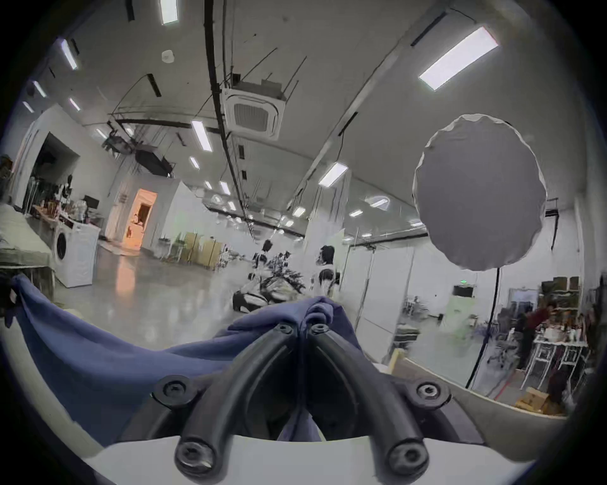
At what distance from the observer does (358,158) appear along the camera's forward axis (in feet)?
17.42

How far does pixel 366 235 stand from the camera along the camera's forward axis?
26.755 ft

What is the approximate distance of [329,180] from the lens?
13.732ft

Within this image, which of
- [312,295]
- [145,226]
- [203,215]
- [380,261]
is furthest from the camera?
[203,215]

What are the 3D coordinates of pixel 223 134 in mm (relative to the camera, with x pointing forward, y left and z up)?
(3427, 1875, 2517)

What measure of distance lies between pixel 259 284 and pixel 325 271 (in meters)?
1.92

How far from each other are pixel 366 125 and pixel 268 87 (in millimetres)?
2973

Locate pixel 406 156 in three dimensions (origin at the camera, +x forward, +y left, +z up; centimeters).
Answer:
(443.7, -311.3, 261.0)

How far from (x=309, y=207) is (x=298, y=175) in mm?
1477

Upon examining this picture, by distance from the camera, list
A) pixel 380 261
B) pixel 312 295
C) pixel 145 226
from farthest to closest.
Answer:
pixel 145 226 > pixel 380 261 > pixel 312 295

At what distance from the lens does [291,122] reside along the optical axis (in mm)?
4446

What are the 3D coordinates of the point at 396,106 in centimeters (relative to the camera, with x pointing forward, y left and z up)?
(297.7, -213.6, 314.9)

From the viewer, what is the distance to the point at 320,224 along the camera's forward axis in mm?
5933

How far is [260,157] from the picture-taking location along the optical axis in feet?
21.35

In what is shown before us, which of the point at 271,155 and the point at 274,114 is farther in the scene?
the point at 271,155

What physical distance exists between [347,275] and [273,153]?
5.12 meters

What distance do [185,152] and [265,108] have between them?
20.968 feet

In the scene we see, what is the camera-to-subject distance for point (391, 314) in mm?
2195

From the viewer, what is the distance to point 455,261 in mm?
778

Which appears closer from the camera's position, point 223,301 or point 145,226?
point 223,301

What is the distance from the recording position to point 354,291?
3334 millimetres

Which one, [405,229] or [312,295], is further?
[405,229]

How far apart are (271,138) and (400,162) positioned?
417.8 cm
